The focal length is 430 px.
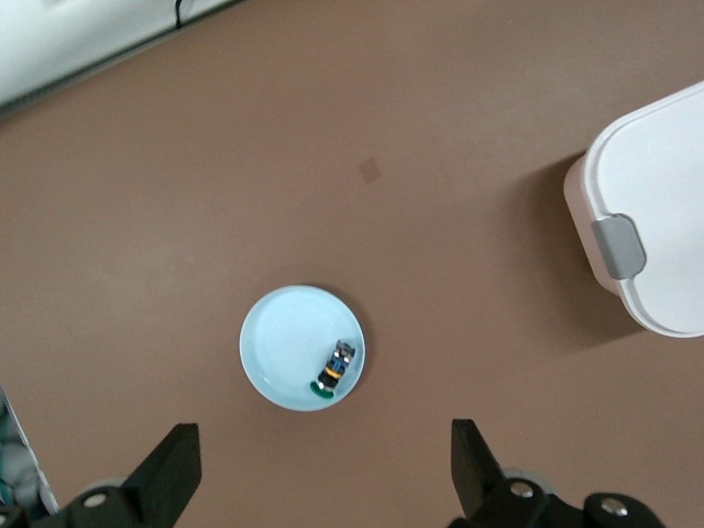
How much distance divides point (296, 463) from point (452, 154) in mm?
514

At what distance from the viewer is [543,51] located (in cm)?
55.6

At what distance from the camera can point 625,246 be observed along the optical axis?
0.424 metres

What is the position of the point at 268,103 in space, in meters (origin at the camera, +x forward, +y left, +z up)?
(0.603, 0.123, 0.234)

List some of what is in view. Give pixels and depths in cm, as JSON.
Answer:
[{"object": "white lidded box", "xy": [660, 210], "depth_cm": 41.9}, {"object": "pale blue plate", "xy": [276, 342], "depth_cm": 63.6}, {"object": "green-capped switch", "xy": [336, 369], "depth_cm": 59.1}]

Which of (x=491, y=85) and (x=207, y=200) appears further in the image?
(x=207, y=200)

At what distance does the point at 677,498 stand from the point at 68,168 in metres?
1.011

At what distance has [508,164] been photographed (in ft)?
1.889

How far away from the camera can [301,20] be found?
586 millimetres

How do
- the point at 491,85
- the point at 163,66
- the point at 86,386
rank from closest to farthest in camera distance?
the point at 491,85
the point at 163,66
the point at 86,386

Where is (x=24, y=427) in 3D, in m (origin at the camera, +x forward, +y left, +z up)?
(0.702, 0.549, -0.263)

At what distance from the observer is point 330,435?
2.111 ft

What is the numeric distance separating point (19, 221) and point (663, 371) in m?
0.981

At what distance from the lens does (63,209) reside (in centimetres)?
65.5

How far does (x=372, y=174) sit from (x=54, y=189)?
49.2cm

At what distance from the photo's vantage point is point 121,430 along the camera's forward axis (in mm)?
682

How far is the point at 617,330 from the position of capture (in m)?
0.582

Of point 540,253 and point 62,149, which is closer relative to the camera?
point 540,253
